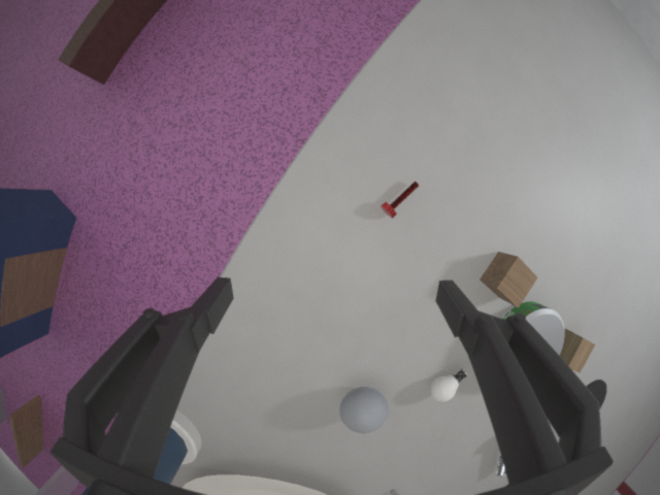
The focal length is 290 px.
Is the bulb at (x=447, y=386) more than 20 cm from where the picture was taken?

yes

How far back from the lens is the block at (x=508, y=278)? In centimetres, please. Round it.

22

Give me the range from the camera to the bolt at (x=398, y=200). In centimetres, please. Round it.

23

